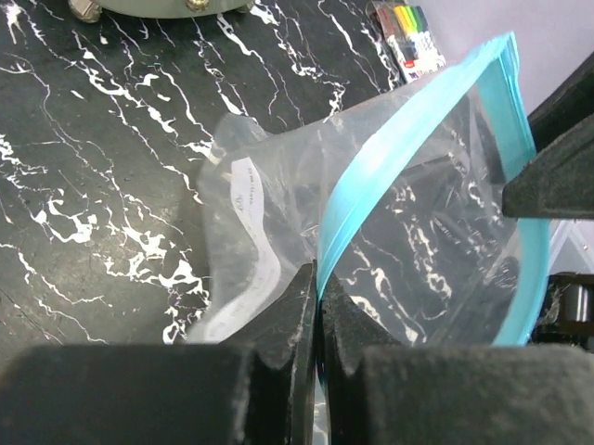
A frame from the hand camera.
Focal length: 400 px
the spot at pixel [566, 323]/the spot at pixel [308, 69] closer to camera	the spot at pixel [566, 323]
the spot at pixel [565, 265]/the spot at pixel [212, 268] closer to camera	the spot at pixel [212, 268]
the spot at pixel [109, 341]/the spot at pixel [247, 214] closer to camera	the spot at pixel [109, 341]
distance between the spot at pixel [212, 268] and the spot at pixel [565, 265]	0.560 metres
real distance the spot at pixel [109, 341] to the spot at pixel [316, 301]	0.255 metres
